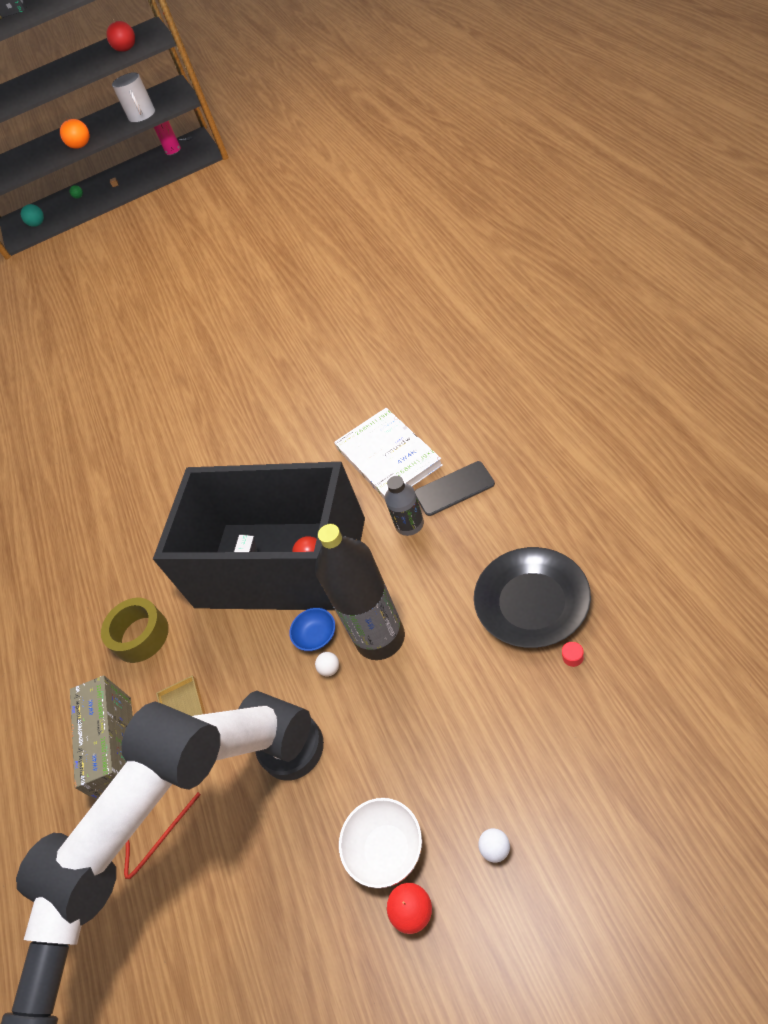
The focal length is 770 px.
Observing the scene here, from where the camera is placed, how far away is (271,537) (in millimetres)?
1494

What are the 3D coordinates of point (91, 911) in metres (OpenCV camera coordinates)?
(-0.359, 0.490, 0.949)

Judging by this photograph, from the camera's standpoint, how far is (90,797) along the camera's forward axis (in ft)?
4.13

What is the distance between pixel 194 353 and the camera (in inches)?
74.82

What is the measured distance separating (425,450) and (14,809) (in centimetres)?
95.3

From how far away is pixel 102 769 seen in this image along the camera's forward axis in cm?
117.8

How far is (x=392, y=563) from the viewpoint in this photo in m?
1.40

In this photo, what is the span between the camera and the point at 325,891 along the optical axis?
109.1 cm

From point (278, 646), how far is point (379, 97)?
76.35 inches

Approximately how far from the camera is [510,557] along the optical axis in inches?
52.25

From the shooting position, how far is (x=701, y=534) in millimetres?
1291

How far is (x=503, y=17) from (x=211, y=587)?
2.32m

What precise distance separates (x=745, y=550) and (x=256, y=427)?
100.1 cm

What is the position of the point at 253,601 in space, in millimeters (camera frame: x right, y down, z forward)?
(-233, 160, 1381)

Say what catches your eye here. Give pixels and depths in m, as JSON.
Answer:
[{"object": "book", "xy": [387, 452], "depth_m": 1.532}, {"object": "plate", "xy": [532, 597], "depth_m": 1.288}]

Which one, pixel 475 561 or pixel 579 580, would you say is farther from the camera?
pixel 475 561

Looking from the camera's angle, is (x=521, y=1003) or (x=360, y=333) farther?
(x=360, y=333)

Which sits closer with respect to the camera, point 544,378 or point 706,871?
point 706,871
